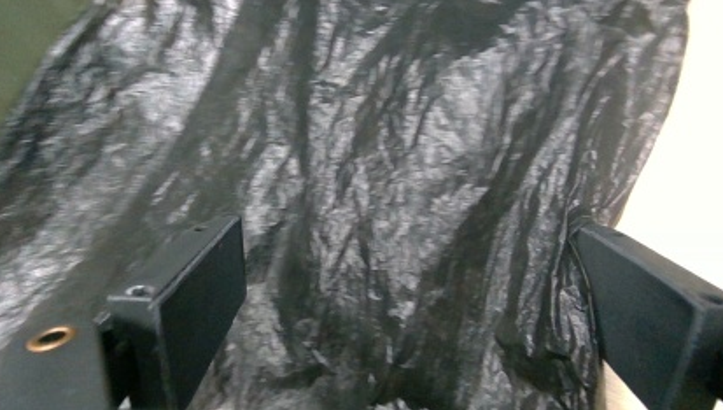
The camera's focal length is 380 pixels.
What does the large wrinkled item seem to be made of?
It seems to be made of thin plastic.

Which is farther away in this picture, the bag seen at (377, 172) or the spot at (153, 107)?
the spot at (153, 107)

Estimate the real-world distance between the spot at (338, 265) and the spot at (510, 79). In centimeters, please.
~8.4 cm

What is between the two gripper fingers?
A crinkled black sheet or bag is between the two gripper fingers.

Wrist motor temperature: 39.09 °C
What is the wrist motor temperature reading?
The wrist motor temperature reading is 39.09 °C.

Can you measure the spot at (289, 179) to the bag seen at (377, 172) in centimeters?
~3.2 cm

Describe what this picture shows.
A close-up of wrinkled, shiny black material filling most of the view, with two dark gripper fingers at the lower left and right, a pale area on the right and a greenish patch in the top left corner.

